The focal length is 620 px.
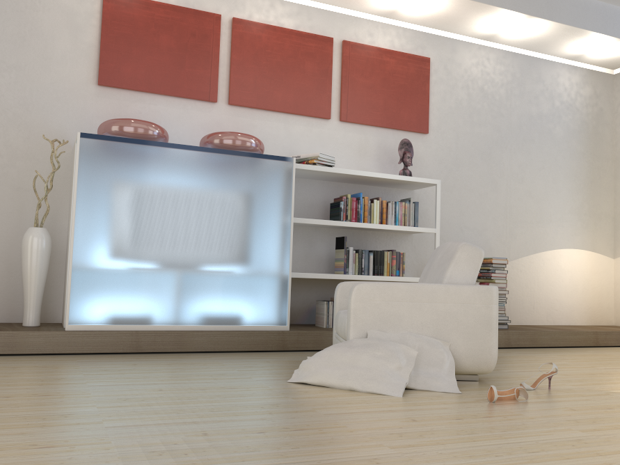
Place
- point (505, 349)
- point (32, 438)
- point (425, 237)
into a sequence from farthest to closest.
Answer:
point (425, 237) → point (505, 349) → point (32, 438)

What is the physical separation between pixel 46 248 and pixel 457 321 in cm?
296

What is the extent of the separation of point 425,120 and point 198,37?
2411mm

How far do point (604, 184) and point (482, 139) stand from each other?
183 centimetres

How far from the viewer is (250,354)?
15.1 feet

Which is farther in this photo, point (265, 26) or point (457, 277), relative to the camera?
point (265, 26)

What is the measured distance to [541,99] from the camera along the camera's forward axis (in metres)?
7.02

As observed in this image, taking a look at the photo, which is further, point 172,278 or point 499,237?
point 499,237

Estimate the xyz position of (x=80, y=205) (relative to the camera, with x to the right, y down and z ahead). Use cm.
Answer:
(-162, -19, 433)

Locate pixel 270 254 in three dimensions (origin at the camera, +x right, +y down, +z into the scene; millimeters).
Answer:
(-314, 174, 4882)

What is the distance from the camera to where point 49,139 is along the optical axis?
4587 millimetres

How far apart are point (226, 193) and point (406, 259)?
2219mm

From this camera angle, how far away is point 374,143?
241 inches

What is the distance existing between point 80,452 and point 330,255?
4.02m

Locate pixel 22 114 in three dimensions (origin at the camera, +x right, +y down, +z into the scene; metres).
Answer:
(-2.26, -0.93, 4.84)

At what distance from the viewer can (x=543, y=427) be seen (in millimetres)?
2560

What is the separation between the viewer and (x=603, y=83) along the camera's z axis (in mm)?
7439

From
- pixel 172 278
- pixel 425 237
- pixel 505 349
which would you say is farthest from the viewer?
pixel 425 237

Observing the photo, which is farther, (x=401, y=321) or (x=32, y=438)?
(x=401, y=321)

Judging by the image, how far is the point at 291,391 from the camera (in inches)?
125

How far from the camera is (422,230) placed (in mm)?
5737

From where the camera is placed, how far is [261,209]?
16.0ft

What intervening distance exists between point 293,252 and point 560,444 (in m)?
3.62
